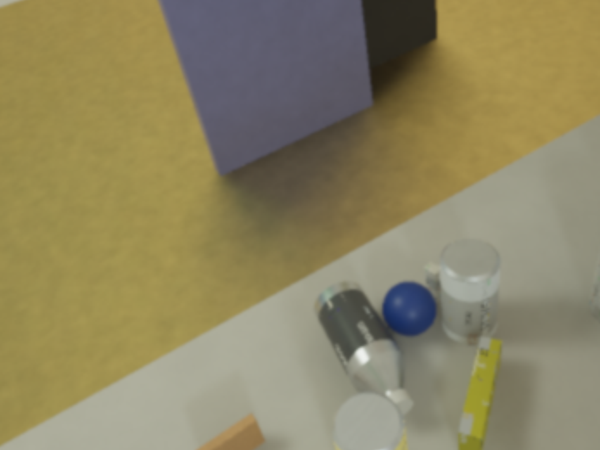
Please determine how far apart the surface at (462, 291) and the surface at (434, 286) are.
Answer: 4 inches
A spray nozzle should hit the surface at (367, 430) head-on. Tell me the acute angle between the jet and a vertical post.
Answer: 0 degrees
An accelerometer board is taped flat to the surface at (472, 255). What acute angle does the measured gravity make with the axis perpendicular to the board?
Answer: 0 degrees
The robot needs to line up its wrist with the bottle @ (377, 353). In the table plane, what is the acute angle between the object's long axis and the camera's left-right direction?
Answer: 69 degrees
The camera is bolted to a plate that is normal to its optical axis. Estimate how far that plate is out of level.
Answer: 48 degrees
